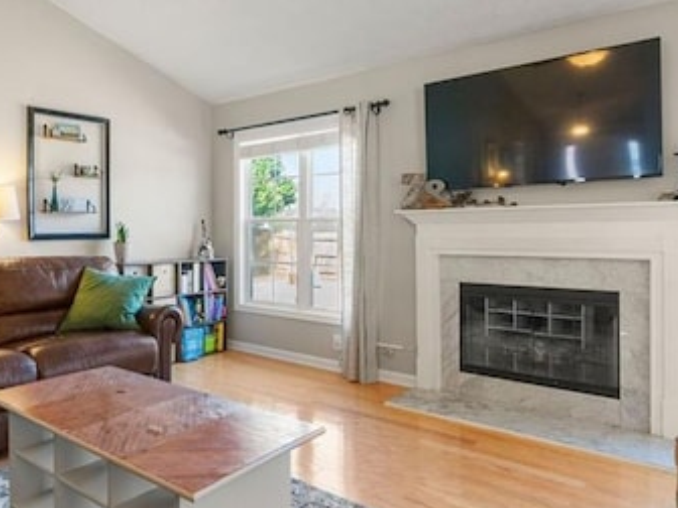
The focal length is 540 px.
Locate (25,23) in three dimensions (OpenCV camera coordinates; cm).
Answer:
(-230, -170, 352)

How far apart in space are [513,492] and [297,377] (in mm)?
1936

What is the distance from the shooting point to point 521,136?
142 inches

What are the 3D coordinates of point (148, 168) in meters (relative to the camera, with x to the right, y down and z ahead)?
(-1.71, -0.76, 4.52)

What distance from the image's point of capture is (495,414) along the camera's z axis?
359 centimetres

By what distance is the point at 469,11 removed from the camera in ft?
11.3

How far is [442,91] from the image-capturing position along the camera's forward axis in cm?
384

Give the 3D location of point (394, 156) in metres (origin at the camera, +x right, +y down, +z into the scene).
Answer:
(0.36, -0.73, 4.10)

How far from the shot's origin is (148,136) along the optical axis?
14.8 ft

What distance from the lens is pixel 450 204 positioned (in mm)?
3876

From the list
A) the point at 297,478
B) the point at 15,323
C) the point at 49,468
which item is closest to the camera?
the point at 49,468

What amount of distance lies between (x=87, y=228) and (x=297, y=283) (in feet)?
6.04

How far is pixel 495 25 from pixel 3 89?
334 centimetres

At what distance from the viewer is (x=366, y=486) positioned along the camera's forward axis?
8.31 feet

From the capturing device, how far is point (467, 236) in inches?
151

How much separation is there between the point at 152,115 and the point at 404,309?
106 inches

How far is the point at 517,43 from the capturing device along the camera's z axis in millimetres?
3664

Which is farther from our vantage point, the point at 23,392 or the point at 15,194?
the point at 15,194

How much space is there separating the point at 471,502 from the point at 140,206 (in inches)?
132

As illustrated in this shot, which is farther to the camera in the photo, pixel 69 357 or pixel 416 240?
pixel 416 240

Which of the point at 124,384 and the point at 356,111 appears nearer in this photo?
the point at 124,384

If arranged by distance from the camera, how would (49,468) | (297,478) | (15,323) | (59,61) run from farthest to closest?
(59,61)
(15,323)
(297,478)
(49,468)

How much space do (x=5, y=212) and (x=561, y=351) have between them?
3638 mm
